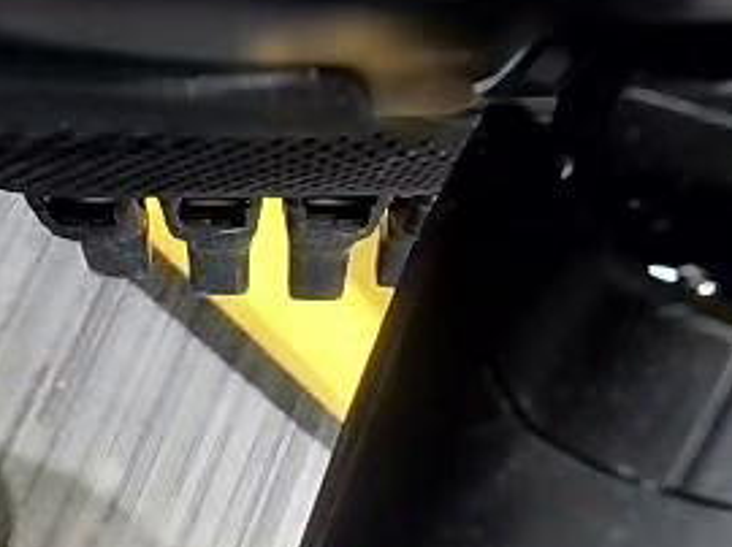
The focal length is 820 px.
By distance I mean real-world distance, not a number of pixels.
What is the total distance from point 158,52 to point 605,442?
0.044m

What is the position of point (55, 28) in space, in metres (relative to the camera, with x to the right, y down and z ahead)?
(-0.022, -0.017, 0.057)

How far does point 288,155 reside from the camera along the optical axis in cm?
8.7

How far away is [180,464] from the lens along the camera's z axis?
85.6cm

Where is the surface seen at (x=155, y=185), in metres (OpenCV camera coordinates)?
(-0.026, -0.010, 0.099)

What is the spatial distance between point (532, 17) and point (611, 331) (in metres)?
0.023

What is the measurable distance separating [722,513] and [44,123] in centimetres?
6.3

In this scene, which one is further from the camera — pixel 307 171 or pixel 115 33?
pixel 307 171

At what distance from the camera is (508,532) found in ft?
0.216

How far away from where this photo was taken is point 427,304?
0.070m

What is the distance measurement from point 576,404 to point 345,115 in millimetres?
29

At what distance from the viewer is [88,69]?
2.42 inches

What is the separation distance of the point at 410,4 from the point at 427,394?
0.030m

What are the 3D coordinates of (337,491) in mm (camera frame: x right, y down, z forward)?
(-3, 21, 77)

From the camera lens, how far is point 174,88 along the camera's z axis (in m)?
0.064

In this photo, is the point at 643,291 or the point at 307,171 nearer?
the point at 643,291

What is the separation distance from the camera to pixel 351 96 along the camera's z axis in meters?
0.066

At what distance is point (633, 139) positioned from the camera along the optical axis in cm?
6.4

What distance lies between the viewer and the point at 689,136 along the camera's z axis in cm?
6.5
